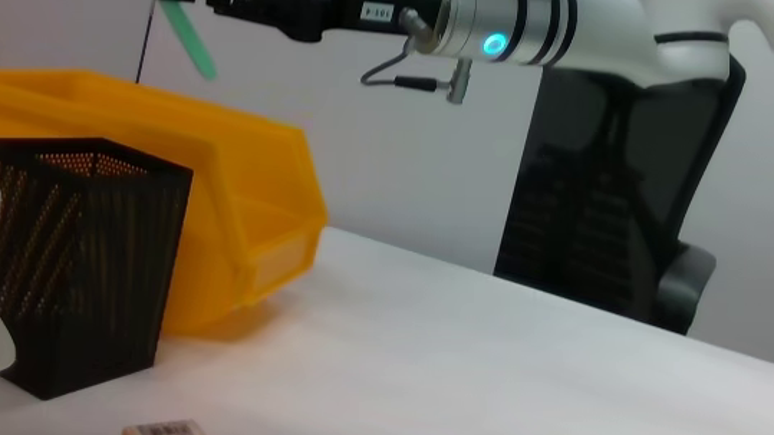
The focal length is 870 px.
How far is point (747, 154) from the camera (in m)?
2.41
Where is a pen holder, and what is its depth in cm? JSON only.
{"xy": [92, 207], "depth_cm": 40.5}
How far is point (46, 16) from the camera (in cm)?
72.8
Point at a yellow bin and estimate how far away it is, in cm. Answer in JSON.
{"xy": [40, 102], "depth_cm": 51.5}
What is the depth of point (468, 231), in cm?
86.8
